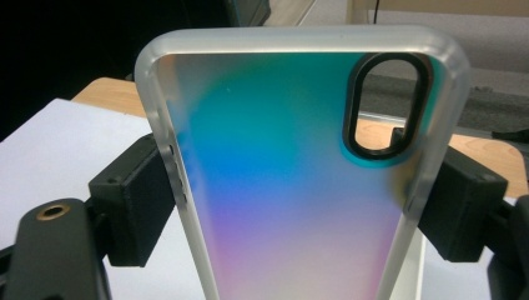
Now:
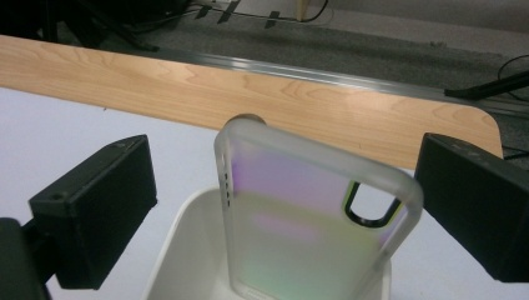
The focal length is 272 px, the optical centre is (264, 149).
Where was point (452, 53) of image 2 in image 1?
[499, 97]
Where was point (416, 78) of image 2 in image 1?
[460, 120]
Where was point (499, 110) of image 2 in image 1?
out of view
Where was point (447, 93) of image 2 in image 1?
[494, 135]
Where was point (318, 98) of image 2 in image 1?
[373, 131]
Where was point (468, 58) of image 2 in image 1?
[517, 102]
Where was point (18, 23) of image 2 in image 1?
[115, 70]
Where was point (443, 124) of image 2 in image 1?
[475, 153]
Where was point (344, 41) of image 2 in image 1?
[388, 86]
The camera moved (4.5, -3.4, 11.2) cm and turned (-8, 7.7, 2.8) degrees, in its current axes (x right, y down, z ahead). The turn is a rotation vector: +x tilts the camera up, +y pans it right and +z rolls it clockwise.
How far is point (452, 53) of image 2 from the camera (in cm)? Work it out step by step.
Match in image 1: (499, 97)
Lens distortion: small
With the camera's turn undone = (499, 97) rotated by (8, -7.7, -2.8) degrees = (445, 53)
Disparity in x = 445 - 452 = -7 px, too small to triangulate
Depth by eye: about 124.9 cm
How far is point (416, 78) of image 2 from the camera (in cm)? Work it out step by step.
Match in image 1: (460, 120)
Lens distortion: small
With the camera's turn undone = (460, 120) rotated by (8, -7.7, -2.8) degrees = (411, 76)
Disparity in x = 411 - 416 = -5 px, too small to triangulate
Depth by eye: about 118.7 cm
